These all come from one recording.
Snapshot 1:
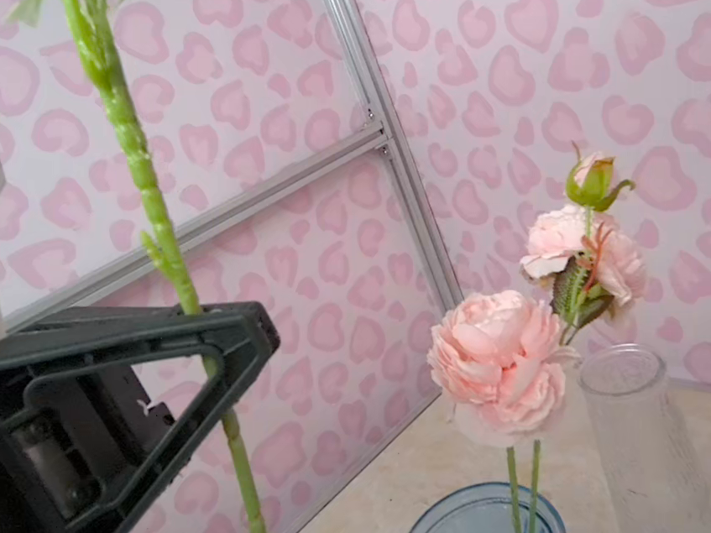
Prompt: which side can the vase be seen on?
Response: right

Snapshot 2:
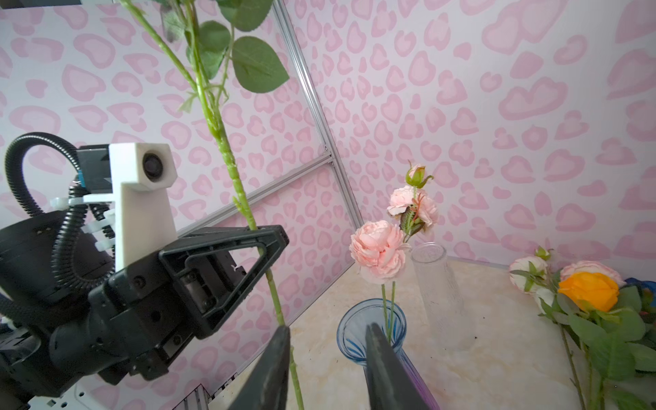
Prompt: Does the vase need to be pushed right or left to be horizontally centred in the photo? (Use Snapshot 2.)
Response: left

